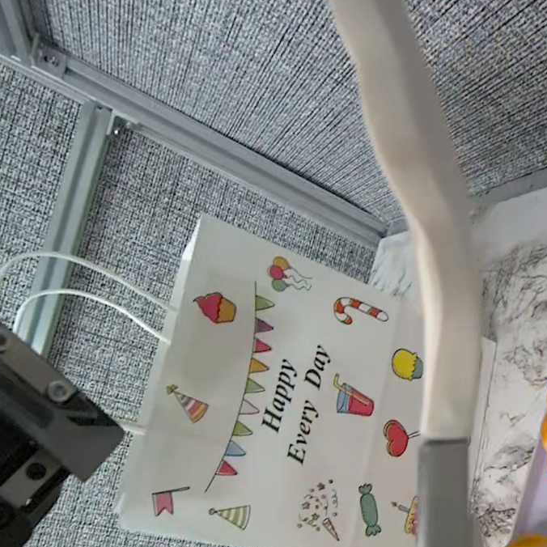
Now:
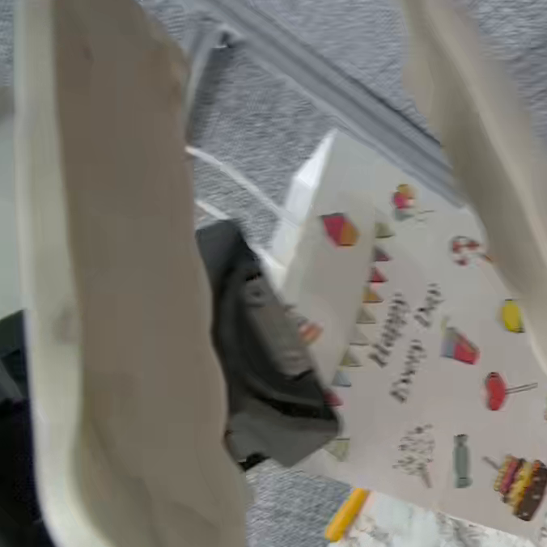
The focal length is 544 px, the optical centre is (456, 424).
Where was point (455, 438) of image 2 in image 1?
[359, 489]
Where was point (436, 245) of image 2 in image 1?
[320, 309]
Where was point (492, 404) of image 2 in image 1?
[394, 451]
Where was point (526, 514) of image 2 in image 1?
out of view
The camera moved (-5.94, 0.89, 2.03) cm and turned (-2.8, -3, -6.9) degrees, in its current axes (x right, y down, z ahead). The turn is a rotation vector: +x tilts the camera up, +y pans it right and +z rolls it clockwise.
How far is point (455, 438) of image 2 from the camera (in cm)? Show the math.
In image 1: (359, 489)
Lens distortion: small
With the camera's turn undone = (359, 489) rotated by (2.8, 3, 6.9) degrees = (383, 452)
Parallax in x = 383 - 455 = -72 px
Pixels from centre = 383 - 456 = -73 px
Depth = (focal length * move right - pixels from centre * move ahead) / parallax = (544 * (-5.94) - (-73) * 2.03) / (-72) = (-3231.36 - (-148.19)) / (-72) = -3083.17 / (-72) = 42.8 cm
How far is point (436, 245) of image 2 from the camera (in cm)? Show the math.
In image 1: (320, 309)
Lens distortion: small, but non-square pixels can throw off triangulation
Depth by eye ≈ 40.9 cm
